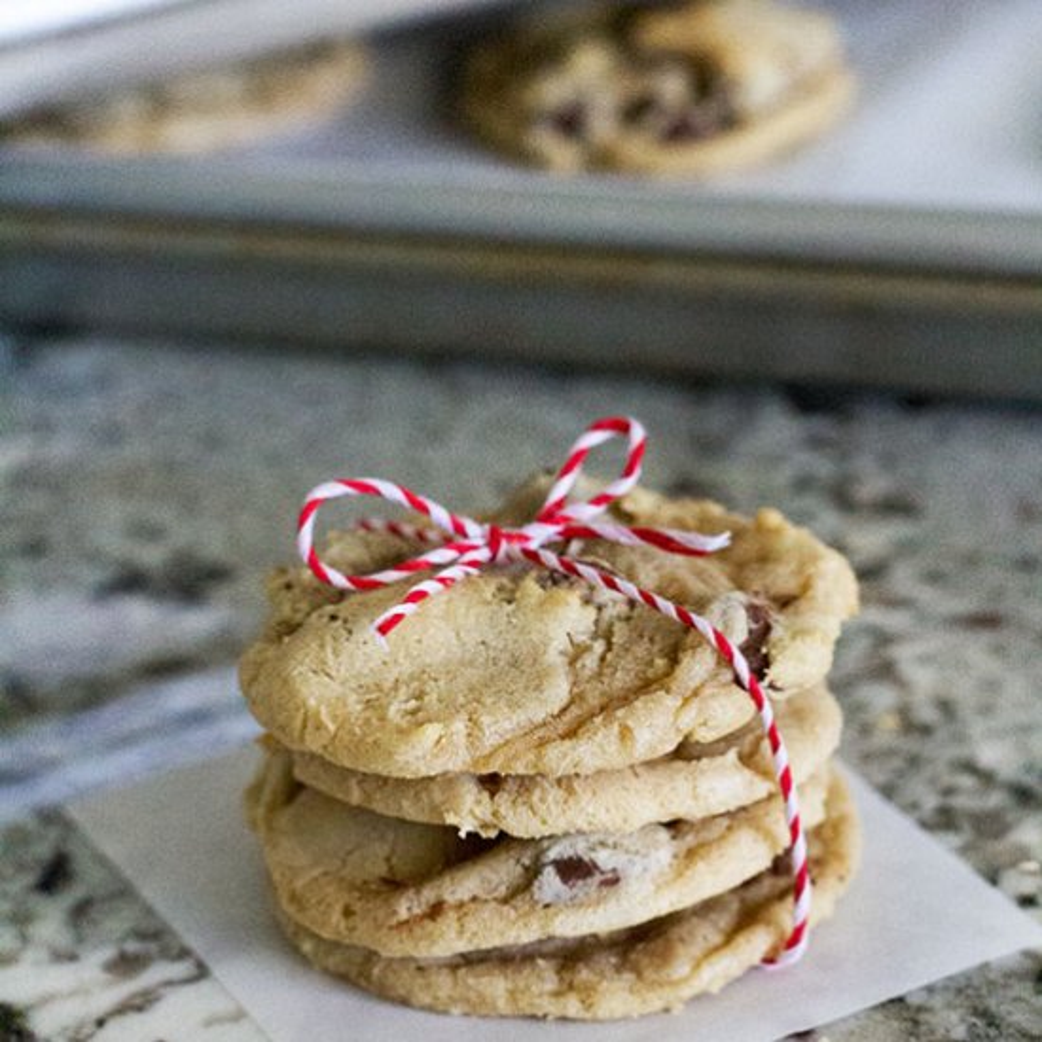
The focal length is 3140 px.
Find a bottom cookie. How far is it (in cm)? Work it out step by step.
Pixel: (610, 957)
Edge pixels: (321, 969), (844, 889)
Size in pixels = sqrt((844 - 321)^2 + (969 - 889)^2) = 529 px
Physical size: about 7.2 cm
Distance from the camera = focal length * physical size / size in pixels = 3140 * 7.2 / 529 = 42.7 cm
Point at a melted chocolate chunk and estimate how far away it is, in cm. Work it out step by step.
Pixel: (756, 639)
Edge pixels: (756, 679), (758, 601)
Size in pixels = sqrt((758 - 756)^2 + (679 - 601)^2) = 78 px
Physical size: about 1.1 cm
Distance from the camera = focal length * physical size / size in pixels = 3140 * 1.1 / 78 = 44.3 cm
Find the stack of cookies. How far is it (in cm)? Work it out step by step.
Pixel: (548, 772)
Edge pixels: (252, 823), (838, 715)
Size in pixels = sqrt((838 - 252)^2 + (823 - 715)^2) = 596 px
Physical size: about 8.1 cm
Distance from the camera = focal length * physical size / size in pixels = 3140 * 8.1 / 596 = 42.7 cm
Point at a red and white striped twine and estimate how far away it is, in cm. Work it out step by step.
Pixel: (529, 546)
Edge pixels: (343, 478), (806, 842)
Size in pixels = sqrt((806 - 343)^2 + (842 - 478)^2) = 589 px
Physical size: about 8.3 cm
Distance from the camera = focal length * physical size / size in pixels = 3140 * 8.3 / 589 = 44.2 cm
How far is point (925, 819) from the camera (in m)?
0.477
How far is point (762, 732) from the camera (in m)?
0.427
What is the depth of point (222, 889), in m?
0.464
